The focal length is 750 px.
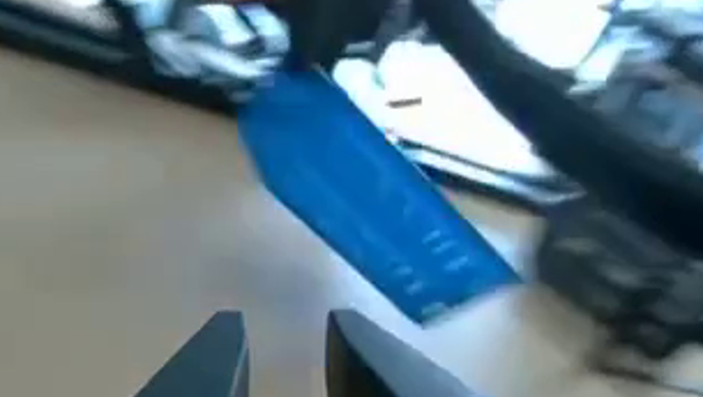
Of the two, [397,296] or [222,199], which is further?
[222,199]

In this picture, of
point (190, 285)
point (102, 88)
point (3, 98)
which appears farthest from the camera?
point (102, 88)

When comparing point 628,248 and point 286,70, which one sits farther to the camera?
point 628,248

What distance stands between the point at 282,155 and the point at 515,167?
43.3 centimetres

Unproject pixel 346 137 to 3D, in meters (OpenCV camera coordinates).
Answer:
(-0.004, -0.030, 0.383)

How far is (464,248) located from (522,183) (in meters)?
0.379

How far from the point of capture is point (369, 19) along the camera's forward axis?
1.291ft

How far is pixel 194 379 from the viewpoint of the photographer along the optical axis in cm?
7.8

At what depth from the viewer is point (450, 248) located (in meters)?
0.388

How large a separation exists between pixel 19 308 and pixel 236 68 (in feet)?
1.130

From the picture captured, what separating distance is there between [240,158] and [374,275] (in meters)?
0.201

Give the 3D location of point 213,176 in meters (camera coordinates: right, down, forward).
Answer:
(-0.095, -0.015, 0.504)

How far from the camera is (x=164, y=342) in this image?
33.3 cm

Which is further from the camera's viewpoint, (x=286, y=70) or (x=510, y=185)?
(x=510, y=185)

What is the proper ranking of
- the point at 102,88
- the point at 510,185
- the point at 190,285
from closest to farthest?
the point at 190,285, the point at 102,88, the point at 510,185

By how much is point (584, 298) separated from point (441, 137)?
21.0 cm

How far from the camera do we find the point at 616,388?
20.28 inches

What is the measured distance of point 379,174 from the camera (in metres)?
0.383

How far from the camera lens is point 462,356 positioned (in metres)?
0.452

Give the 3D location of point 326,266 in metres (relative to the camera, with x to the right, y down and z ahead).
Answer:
(-0.017, 0.042, 0.469)

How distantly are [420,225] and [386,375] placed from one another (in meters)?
0.304

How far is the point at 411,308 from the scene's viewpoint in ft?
1.275

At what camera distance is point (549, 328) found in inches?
21.62
